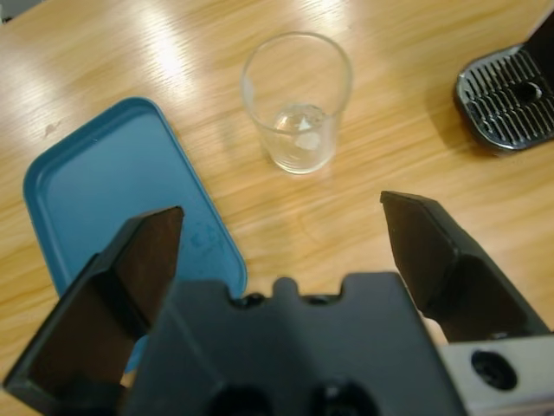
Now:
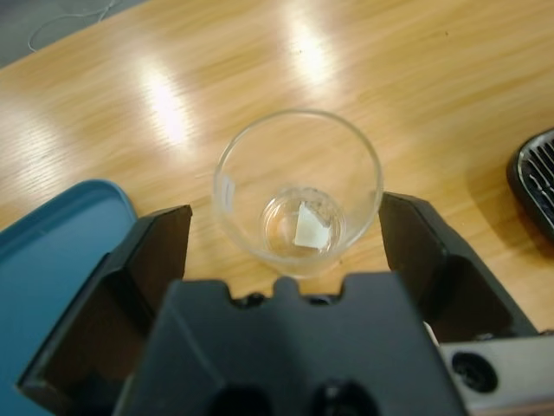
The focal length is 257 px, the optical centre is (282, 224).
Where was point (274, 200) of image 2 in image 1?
[276, 114]
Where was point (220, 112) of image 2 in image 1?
[231, 40]
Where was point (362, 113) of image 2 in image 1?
[349, 42]
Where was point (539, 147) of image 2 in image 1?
[478, 68]
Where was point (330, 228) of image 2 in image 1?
[318, 135]
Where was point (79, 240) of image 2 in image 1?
[126, 146]
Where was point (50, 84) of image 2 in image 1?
[81, 17]
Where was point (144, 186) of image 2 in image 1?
[173, 104]
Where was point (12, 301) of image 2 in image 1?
[77, 192]
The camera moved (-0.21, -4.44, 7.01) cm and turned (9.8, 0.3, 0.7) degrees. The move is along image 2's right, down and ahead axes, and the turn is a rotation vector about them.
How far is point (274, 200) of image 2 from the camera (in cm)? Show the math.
In image 1: (276, 114)
Lens distortion: small
Corrected for the turn = (276, 114) rotated by (-9.8, -0.3, -0.7) degrees = (274, 163)
Parallax in y = 163 - 200 = -37 px
Pixels from centre = 163 - 224 = -61 px
Depth = (focal length * move down - pixels from centre * move ahead) / parallax = (257 * (-4.44) - (-61) * 7.01) / (-37) = (-1141.08 - (-427.61)) / (-37) = -713.47 / (-37) = 19.3 cm
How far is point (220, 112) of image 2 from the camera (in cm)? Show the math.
In image 1: (231, 40)
Lens distortion: small
Corrected for the turn = (231, 40) rotated by (-9.8, -0.3, -0.7) degrees = (233, 100)
Parallax in x = 233 - 220 = 13 px
Pixels from centre = 233 - 282 = -49 px
Depth = (focal length * move right - pixels from centre * move ahead) / parallax = (257 * (-0.21) - (-49) * 7.01) / 13 = (-53.97 - (-343.49)) / 13 = 289.52 / 13 = 22.3 cm
